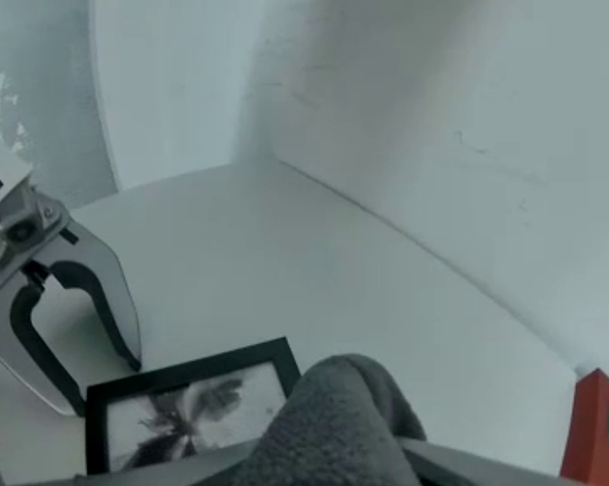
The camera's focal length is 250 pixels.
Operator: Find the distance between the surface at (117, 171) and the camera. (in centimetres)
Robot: 121.3 centimetres
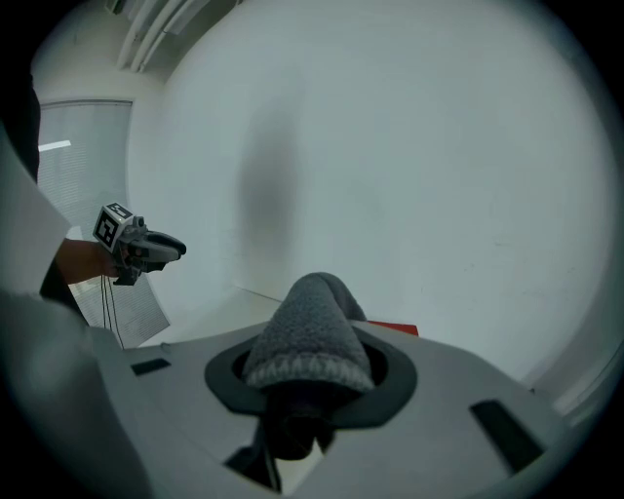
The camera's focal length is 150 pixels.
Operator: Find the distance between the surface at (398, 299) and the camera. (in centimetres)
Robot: 38.1 centimetres
